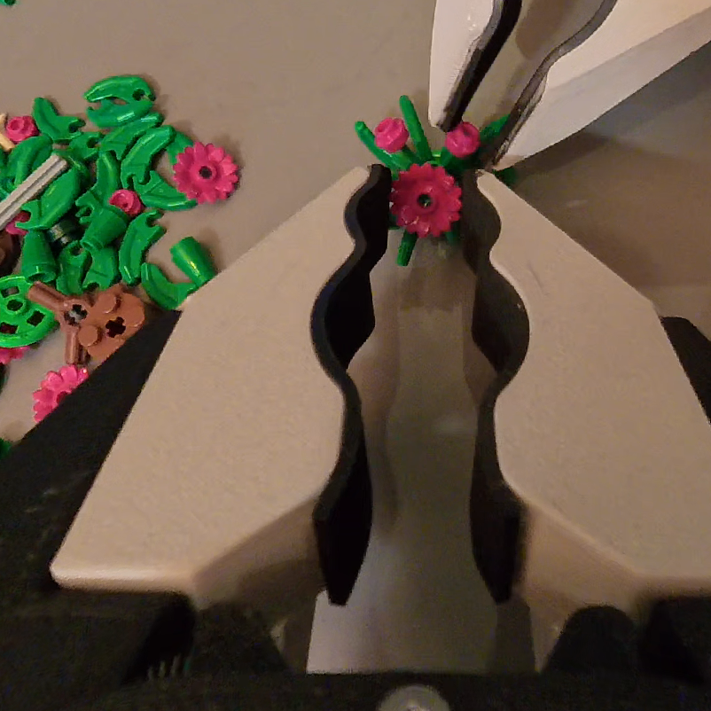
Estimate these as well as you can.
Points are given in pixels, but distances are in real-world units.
Measure the spot at pixel <563, 115> to the spot at pixel <459, 688>, straight line.
Answer: Approx. 10.3 centimeters.
Measure the spot at pixel <111, 200> to the spot at pixel <3, 637>, straight line.
Answer: Approx. 13.1 centimeters.
For the spot at pixel <111, 200> and the spot at pixel <363, 260>, which is farther from the camera?
Answer: The spot at pixel <111, 200>.
How far away does the spot at pixel <459, 688> sit from the point where this was shot?
Answer: Approx. 5.7 centimeters.
Which is the more faraway one, the spot at pixel <563, 115> or the spot at pixel <3, 637>?
Answer: The spot at pixel <563, 115>.
